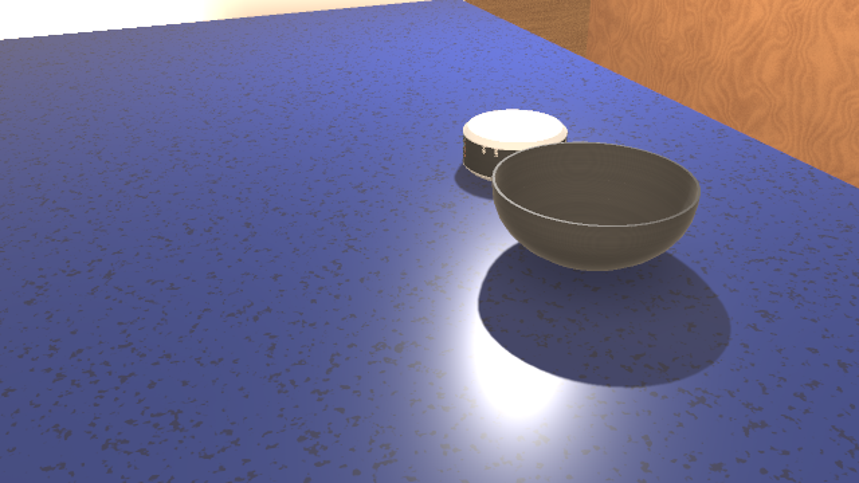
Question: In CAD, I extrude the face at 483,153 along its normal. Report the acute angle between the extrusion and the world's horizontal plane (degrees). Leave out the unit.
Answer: 0

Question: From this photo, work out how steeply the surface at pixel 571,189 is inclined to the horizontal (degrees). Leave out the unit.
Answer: 49

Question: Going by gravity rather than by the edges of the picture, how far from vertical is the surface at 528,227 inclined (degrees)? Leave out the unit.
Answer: 9

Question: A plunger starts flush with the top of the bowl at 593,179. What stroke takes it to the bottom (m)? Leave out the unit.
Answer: 0.05

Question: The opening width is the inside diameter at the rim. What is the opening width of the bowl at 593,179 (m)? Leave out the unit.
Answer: 0.12

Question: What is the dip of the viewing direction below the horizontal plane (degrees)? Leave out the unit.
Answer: 29

